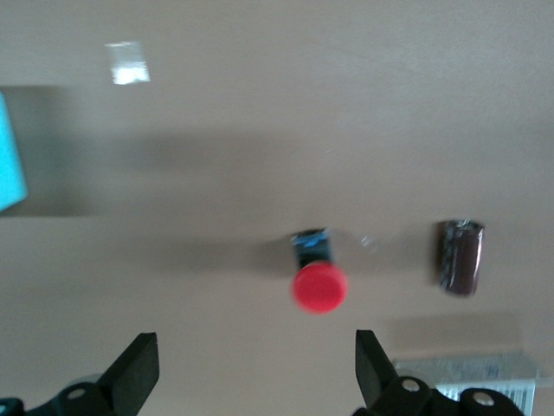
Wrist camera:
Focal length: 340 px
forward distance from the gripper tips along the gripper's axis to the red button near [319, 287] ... 7 centimeters
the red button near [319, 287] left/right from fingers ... right by 4 centimeters
